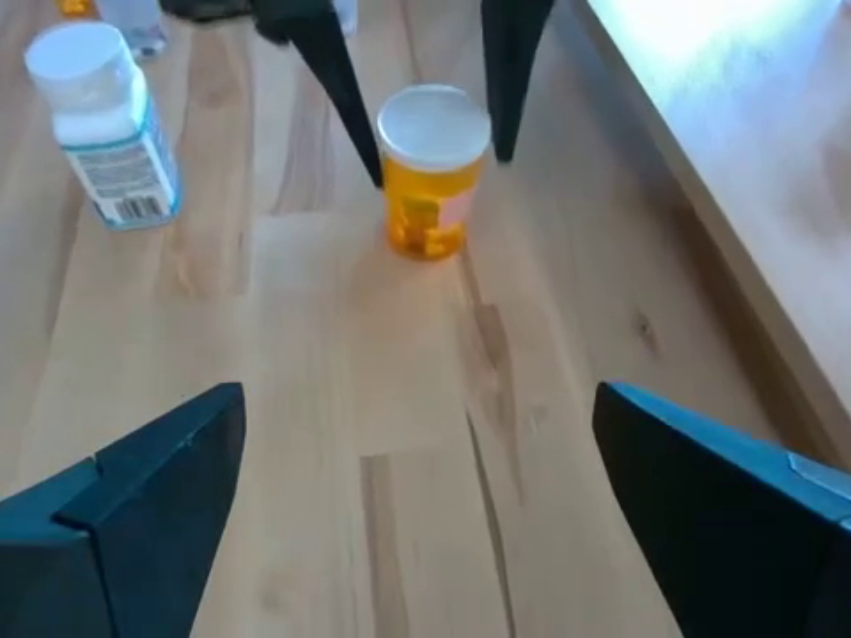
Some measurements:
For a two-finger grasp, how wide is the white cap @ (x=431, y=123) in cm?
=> To grasp the white cap @ (x=431, y=123), the gripper must open about 4.2 cm.
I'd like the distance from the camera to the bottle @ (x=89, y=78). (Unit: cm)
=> Seen from the camera, the bottle @ (x=89, y=78) lies at a depth of 22.7 cm.
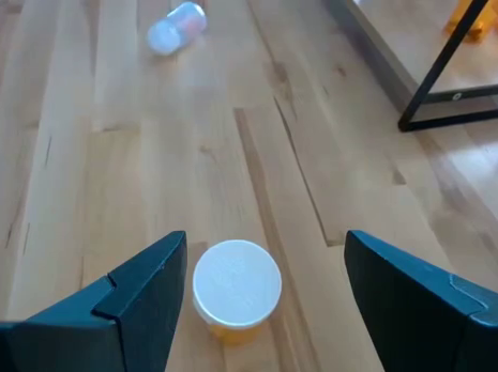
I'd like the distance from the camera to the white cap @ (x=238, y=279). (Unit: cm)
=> Seen from the camera, the white cap @ (x=238, y=279) lies at a depth of 17.3 cm.
